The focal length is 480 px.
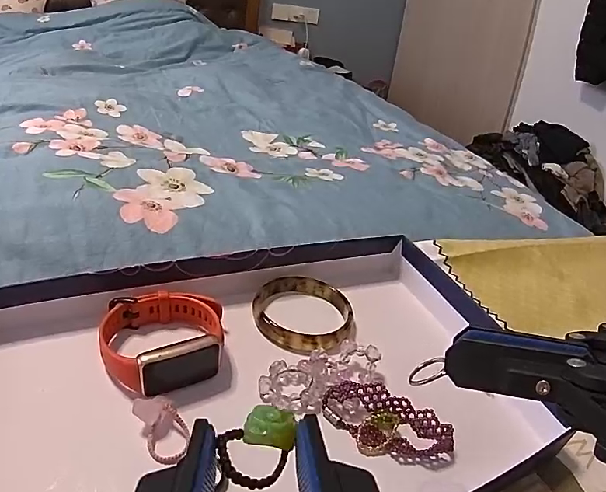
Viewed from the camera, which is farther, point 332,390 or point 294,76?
point 294,76

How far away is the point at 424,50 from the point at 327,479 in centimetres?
262.3

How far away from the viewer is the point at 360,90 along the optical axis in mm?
1300

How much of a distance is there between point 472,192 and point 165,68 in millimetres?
942

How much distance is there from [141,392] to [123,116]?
0.691 metres

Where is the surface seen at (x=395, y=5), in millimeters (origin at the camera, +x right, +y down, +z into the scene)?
(542, -1370, 2436)

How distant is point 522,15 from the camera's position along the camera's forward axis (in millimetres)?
1768

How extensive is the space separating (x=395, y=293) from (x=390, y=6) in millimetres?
2556

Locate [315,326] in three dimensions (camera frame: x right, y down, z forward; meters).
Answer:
(0.008, 0.048, 0.287)

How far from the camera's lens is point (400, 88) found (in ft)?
8.543

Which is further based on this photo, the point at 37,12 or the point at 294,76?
the point at 37,12

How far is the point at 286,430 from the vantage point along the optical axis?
0.121 metres

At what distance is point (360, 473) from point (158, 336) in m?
0.187

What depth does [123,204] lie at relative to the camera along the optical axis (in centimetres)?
47.8

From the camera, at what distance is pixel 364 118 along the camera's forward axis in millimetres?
1097

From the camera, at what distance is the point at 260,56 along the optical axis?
1.528m

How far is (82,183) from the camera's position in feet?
1.616

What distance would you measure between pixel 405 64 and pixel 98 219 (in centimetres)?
243.8

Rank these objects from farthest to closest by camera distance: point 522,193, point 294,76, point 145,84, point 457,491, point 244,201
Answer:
point 294,76 > point 145,84 > point 522,193 > point 244,201 > point 457,491

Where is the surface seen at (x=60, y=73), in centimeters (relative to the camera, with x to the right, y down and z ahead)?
(-57.9, -44.6, 102.2)

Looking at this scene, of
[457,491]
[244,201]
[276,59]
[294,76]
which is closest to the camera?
[457,491]

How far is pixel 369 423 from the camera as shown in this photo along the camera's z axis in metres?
0.226

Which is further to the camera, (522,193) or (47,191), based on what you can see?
(522,193)
